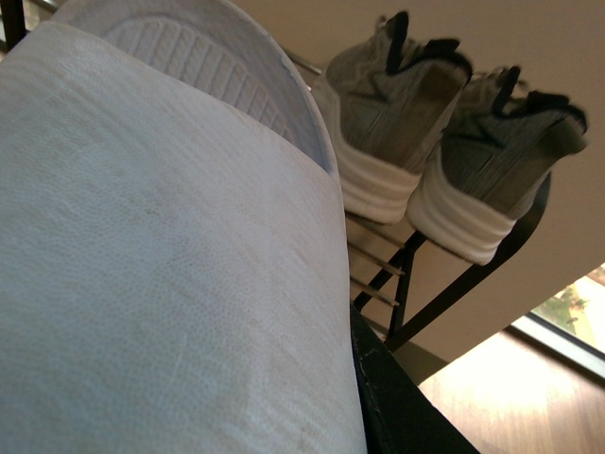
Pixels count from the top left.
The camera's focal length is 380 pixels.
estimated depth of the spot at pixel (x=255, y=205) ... 64 mm
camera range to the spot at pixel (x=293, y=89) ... 91 mm
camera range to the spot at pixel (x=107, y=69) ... 64 mm
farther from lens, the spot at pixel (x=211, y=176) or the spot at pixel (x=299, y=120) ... the spot at pixel (x=299, y=120)
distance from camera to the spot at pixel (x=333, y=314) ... 72 mm
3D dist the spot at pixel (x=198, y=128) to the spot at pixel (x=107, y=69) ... 19 mm
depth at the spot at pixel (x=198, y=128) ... 64 mm
